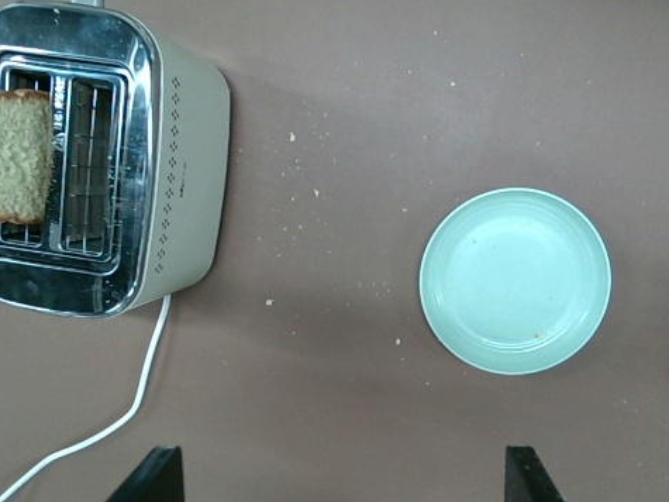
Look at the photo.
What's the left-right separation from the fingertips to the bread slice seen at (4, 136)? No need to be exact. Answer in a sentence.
In the left-right direction, the bread slice seen at (4, 136) is displaced from the claw by 28 cm left.
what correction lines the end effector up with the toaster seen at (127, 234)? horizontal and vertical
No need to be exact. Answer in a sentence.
To face the toaster head-on, the hand should translate 19 cm left and 5 cm up.
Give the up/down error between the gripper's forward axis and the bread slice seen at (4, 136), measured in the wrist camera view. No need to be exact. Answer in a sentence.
The gripper's vertical error to the bread slice seen at (4, 136), expressed in its own frame, is 13 cm up.
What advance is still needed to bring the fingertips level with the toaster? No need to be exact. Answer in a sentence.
Only counting the approach direction, the toaster is forward of the fingertip plane by 27 cm.
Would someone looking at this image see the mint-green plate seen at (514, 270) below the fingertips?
No.
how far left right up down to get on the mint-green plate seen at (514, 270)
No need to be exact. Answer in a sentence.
The horizontal and vertical correction to target the mint-green plate is 15 cm right and 1 cm up.
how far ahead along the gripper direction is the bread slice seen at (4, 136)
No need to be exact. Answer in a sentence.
To be level with the bread slice seen at (4, 136), the gripper must still advance 26 cm.
